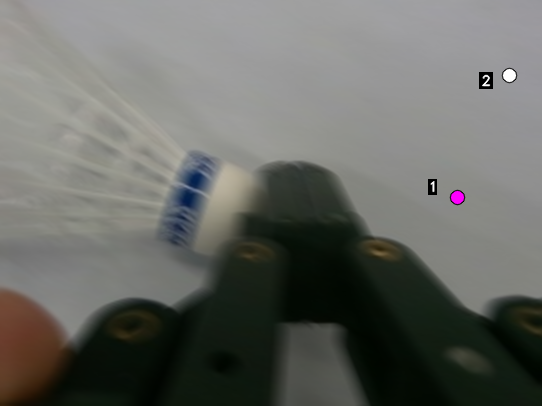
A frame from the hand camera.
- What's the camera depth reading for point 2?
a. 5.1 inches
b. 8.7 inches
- a. 5.1 inches
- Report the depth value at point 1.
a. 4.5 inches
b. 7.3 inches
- a. 4.5 inches
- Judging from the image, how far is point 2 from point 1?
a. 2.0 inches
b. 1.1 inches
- a. 2.0 inches
